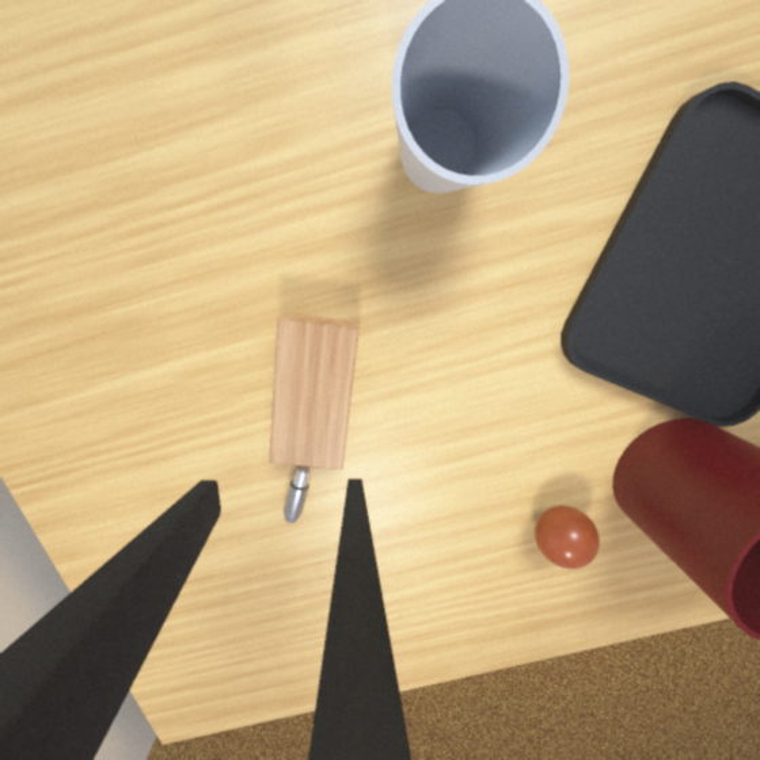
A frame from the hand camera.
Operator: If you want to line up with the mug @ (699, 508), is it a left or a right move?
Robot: Right
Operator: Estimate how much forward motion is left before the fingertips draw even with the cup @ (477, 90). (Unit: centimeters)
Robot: ~12.6cm
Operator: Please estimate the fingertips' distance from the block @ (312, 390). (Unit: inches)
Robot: ~5.0in
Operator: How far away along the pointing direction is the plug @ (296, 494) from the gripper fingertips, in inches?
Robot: ~5.5in
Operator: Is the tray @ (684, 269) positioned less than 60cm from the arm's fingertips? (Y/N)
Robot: Y
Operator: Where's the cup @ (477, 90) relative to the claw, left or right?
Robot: Right
